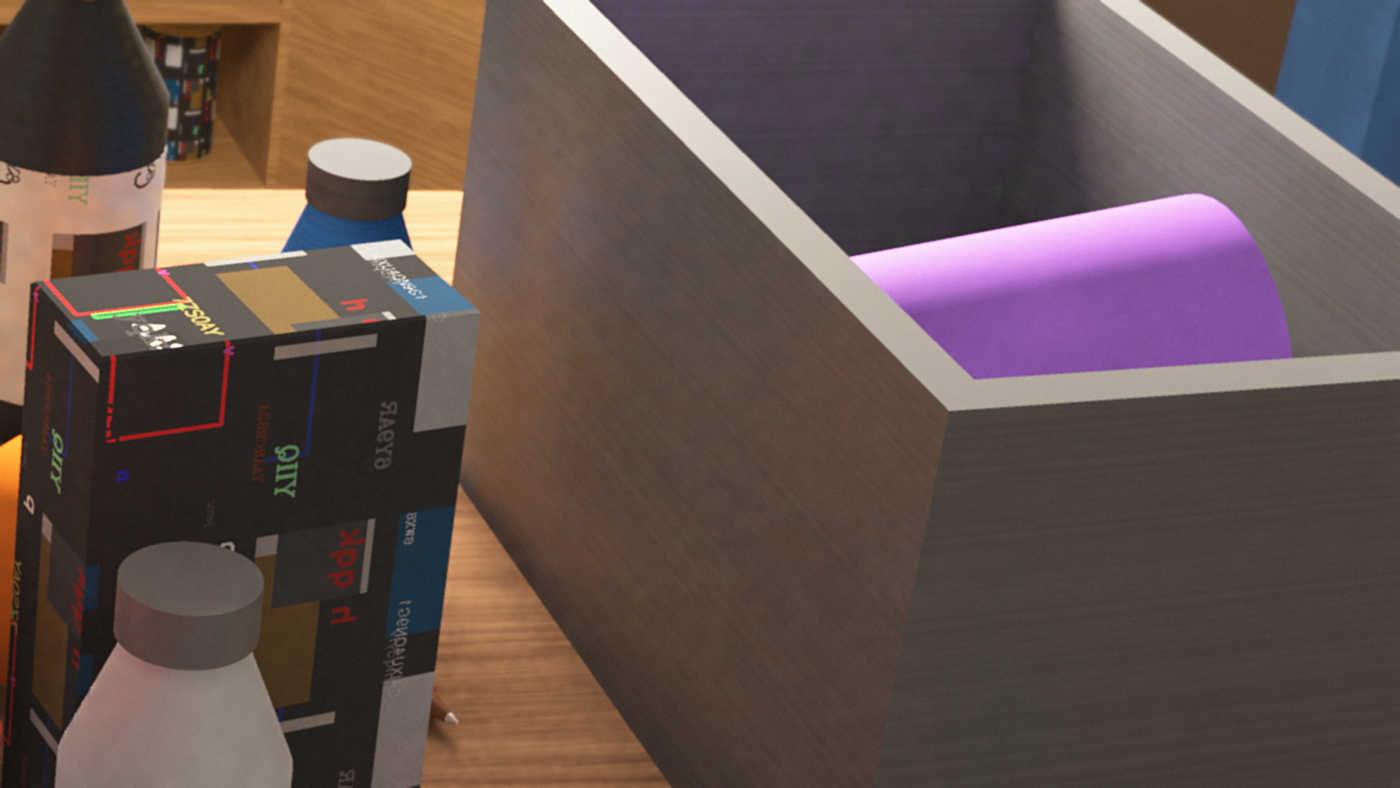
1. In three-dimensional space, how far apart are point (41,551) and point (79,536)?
About 2.4 cm
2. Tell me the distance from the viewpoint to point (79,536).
About 69.0 cm
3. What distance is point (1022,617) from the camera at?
About 77.0 cm
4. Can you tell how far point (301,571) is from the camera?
About 72.2 cm
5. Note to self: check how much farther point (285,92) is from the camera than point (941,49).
About 162.4 cm
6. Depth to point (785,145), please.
About 102.9 cm
